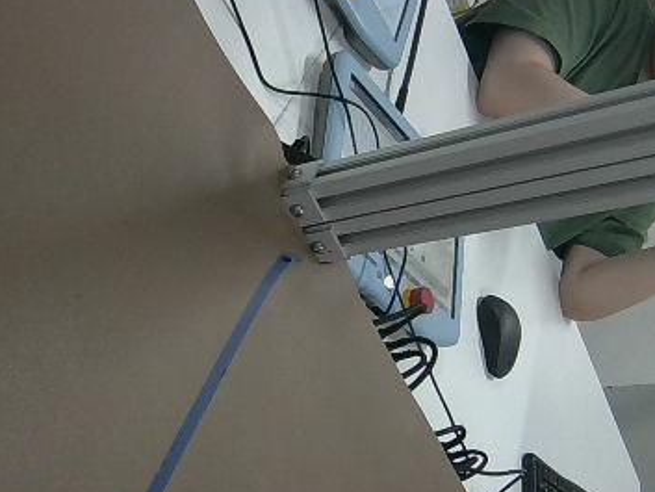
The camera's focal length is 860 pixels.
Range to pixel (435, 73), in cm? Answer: Pixel (435, 73) appears at a camera distance of 114.2 cm.
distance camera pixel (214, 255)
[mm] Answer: In camera coordinates, pixel (214, 255) has a depth of 511 mm.
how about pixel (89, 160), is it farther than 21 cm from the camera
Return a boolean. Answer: true
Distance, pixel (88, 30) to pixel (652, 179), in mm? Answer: In the real scene, pixel (88, 30) and pixel (652, 179) are separated by 316 mm, point to point.
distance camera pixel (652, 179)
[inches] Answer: From the viewpoint of this photo, pixel (652, 179) is 19.3 in away.
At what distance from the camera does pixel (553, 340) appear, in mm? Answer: In camera coordinates, pixel (553, 340) has a depth of 1395 mm.
